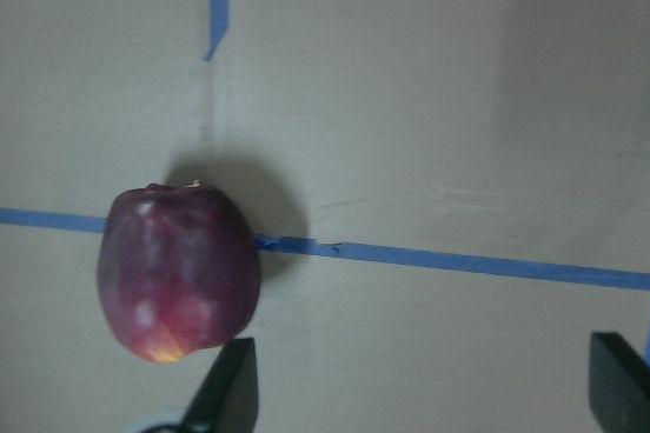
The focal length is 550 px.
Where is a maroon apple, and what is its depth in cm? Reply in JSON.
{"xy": [179, 273], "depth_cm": 25.1}
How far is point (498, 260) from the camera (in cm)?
29.5
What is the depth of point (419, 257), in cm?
29.9
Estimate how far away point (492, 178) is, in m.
0.285
